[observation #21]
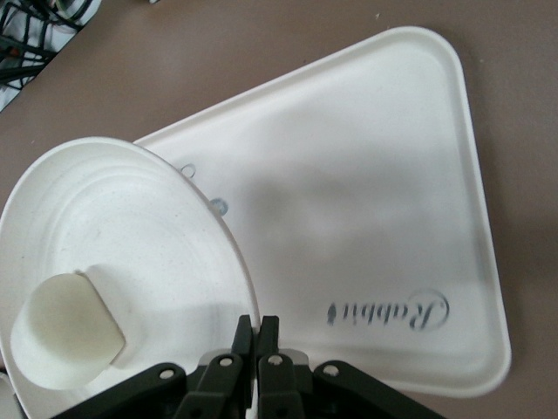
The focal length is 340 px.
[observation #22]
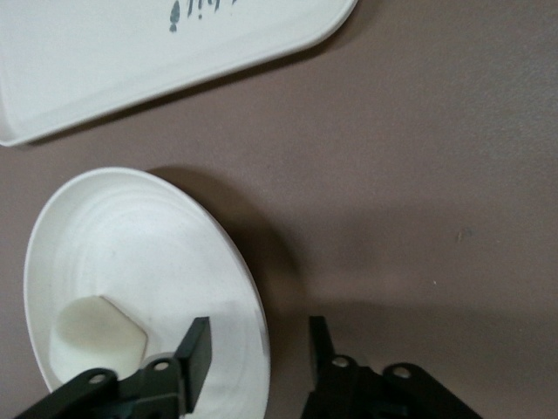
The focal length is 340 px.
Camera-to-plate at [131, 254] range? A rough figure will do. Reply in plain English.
Looking through the camera, the plate at [131, 254] is about 23cm away.
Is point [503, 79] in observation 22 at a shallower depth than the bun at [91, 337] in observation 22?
yes
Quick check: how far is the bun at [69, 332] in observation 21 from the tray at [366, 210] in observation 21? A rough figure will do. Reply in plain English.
The segment joining the bun at [69, 332] in observation 21 and the tray at [366, 210] in observation 21 has a length of 19cm.
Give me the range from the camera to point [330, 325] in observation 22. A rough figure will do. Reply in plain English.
The depth at point [330, 325] in observation 22 is 18cm.
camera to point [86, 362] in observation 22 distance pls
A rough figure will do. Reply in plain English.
The range from the camera to point [86, 362] in observation 22 is 20cm.
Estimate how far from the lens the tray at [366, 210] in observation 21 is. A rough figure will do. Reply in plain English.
The range from the camera to the tray at [366, 210] in observation 21 is 22cm.
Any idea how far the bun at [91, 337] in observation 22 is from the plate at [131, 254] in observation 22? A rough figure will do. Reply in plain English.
Measured point to point, the bun at [91, 337] in observation 22 and the plate at [131, 254] in observation 22 are 6cm apart.
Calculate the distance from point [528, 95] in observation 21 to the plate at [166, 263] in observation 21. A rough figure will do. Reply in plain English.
The Euclidean distance from point [528, 95] in observation 21 to the plate at [166, 263] in observation 21 measures 21cm.
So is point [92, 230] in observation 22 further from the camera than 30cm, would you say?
no
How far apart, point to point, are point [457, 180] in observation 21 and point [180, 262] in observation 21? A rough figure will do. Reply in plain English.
The actual distance between point [457, 180] in observation 21 and point [180, 262] in observation 21 is close to 17cm.
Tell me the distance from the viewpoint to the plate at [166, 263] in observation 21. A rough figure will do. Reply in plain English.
Seen from the camera, the plate at [166, 263] in observation 21 lies at a depth of 20cm.
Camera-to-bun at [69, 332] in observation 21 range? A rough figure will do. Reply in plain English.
The z-distance from the camera to the bun at [69, 332] in observation 21 is 19cm.
